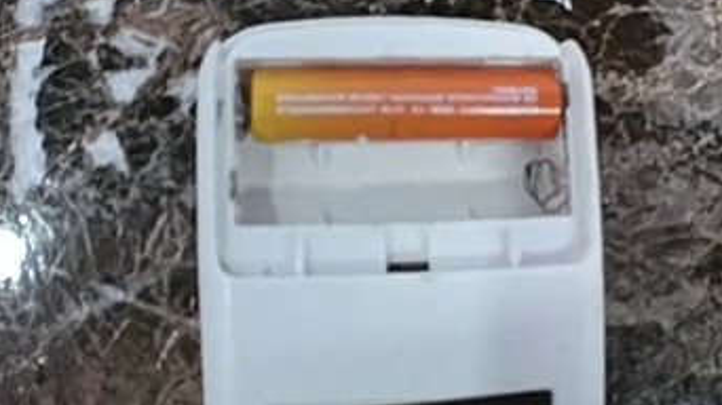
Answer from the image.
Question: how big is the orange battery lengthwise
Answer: approximately 41 millimeters

